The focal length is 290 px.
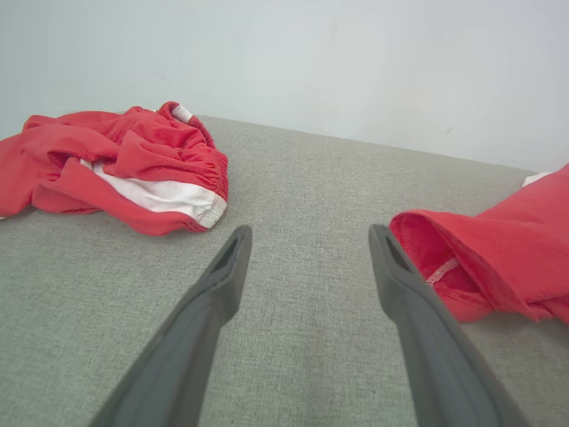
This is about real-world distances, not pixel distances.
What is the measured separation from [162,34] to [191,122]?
0.34m

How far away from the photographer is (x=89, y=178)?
21.5 cm

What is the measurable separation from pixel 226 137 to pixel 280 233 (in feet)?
0.67

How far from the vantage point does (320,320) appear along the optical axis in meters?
0.18

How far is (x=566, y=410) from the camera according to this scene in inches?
5.65

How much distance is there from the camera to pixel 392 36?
1.641ft

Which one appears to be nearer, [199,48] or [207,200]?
[207,200]

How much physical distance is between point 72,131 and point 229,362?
22.7cm

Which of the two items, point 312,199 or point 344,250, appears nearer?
point 344,250

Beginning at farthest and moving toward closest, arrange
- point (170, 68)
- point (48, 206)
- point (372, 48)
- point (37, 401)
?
point (170, 68)
point (372, 48)
point (48, 206)
point (37, 401)

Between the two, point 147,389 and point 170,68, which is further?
point 170,68

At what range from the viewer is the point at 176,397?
0.183ft

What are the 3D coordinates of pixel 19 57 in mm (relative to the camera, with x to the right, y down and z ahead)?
(-529, -312, 593)

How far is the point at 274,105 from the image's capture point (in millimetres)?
590

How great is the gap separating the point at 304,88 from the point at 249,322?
50.3cm

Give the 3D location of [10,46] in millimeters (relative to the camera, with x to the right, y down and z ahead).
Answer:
(-538, -329, 581)

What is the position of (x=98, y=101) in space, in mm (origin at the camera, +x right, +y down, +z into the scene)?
(-389, -235, 627)

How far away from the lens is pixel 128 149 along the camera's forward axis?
0.21 m

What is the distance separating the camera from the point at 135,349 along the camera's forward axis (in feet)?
0.53

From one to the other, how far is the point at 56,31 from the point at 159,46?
0.20m

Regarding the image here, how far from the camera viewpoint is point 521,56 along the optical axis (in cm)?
48.3

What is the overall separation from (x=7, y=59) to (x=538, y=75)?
1.04 meters

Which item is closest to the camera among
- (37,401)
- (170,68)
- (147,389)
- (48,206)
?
(147,389)
